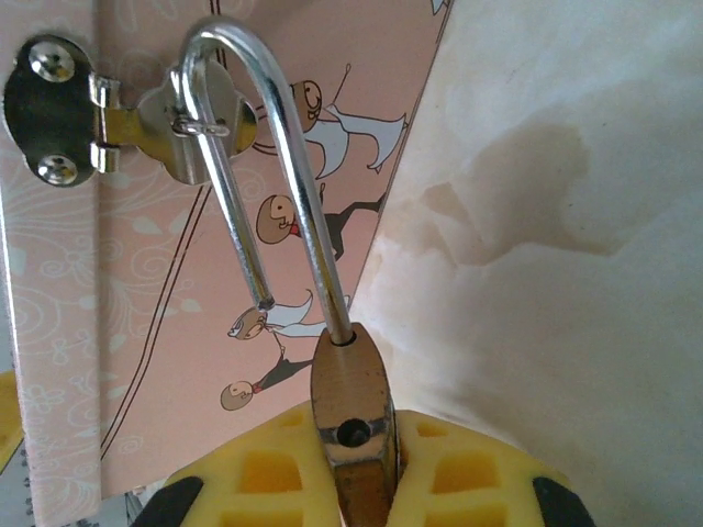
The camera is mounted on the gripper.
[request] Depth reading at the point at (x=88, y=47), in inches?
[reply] 2.7 inches
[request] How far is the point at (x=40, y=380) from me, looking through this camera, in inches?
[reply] 4.0 inches
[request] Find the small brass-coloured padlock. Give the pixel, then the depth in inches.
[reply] (x=353, y=402), 3.1 inches
